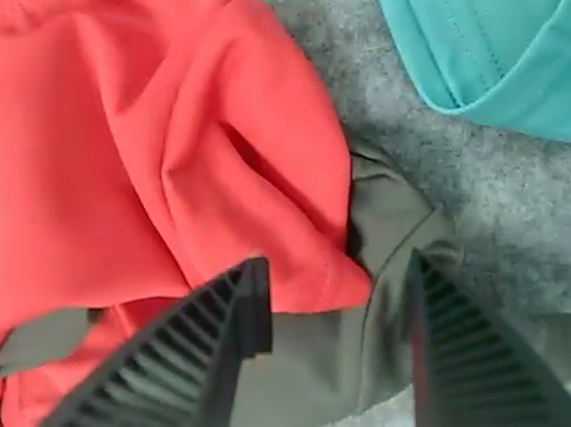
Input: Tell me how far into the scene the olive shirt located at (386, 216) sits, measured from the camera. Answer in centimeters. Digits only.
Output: 19.3
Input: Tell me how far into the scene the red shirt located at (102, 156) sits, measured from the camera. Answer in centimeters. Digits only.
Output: 17.9
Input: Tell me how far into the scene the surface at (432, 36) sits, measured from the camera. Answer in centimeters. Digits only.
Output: 20.3
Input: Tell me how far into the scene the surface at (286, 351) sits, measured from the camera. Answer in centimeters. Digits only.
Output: 21.3
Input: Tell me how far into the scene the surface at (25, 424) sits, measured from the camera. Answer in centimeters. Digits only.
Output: 21.6
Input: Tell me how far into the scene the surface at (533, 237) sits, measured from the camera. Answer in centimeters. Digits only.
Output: 21.1
